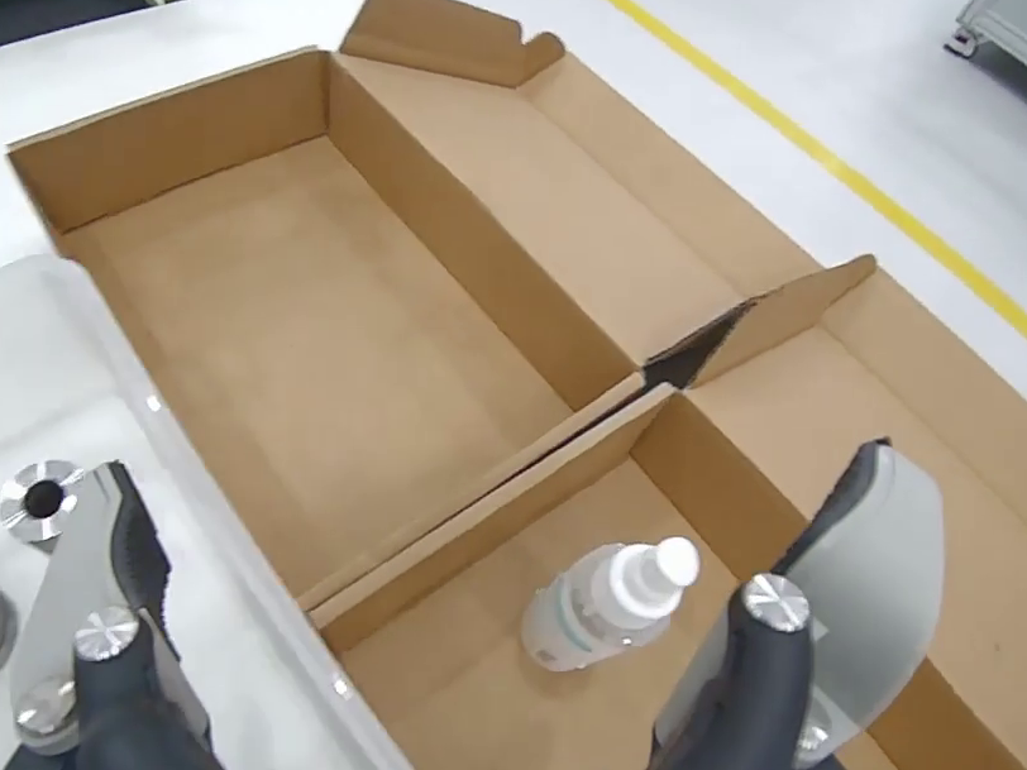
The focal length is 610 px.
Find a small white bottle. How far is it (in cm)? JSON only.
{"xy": [615, 599], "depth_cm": 20.5}
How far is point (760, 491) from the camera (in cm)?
29.3
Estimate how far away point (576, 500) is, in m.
0.342
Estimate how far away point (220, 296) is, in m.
0.377
